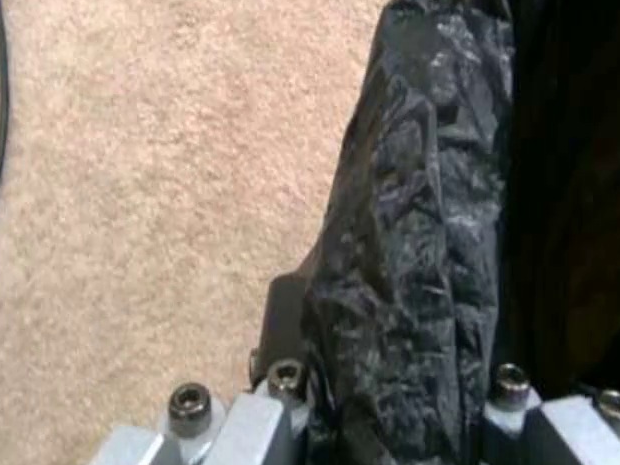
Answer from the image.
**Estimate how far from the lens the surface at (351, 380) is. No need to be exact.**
0.09 meters

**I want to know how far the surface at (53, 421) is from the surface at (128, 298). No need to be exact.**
0.08 meters

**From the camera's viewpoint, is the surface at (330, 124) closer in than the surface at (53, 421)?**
No

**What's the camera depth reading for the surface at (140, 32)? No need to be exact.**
0.43 meters

